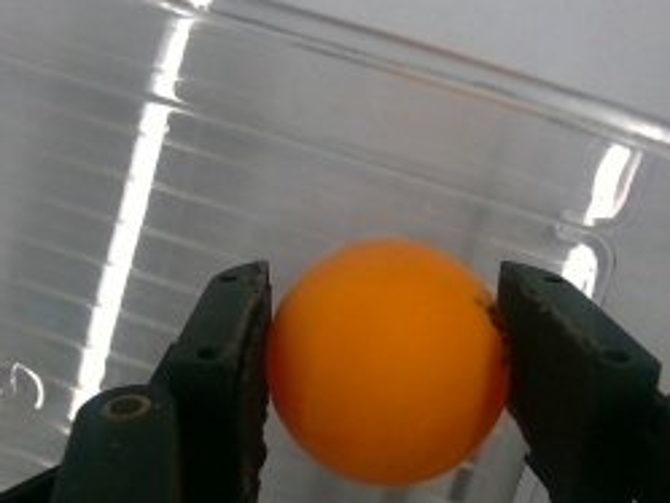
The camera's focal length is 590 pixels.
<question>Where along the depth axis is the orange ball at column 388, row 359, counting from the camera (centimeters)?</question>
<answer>7.5 cm</answer>
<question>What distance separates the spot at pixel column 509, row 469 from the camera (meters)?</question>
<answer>0.140 m</answer>
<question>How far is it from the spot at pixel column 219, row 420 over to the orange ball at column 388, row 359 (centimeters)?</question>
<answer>2.3 cm</answer>
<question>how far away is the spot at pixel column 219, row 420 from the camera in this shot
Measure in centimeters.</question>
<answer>7.0 cm</answer>
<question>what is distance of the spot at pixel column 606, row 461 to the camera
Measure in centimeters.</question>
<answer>7.0 cm</answer>
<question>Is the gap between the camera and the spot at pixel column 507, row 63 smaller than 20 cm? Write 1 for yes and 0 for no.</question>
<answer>1</answer>
